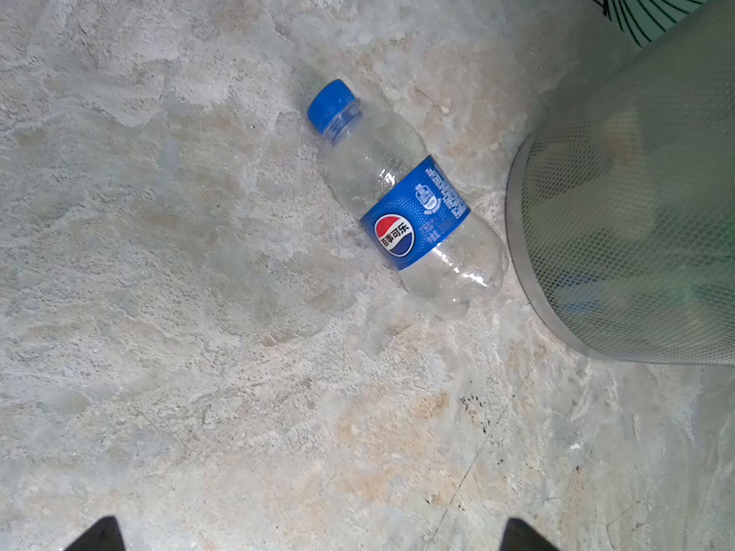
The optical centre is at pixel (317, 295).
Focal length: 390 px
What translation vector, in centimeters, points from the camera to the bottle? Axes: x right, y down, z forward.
4.4, -7.0, 23.0
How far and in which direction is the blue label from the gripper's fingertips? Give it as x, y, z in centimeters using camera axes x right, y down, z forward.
6.6, -10.5, 13.6
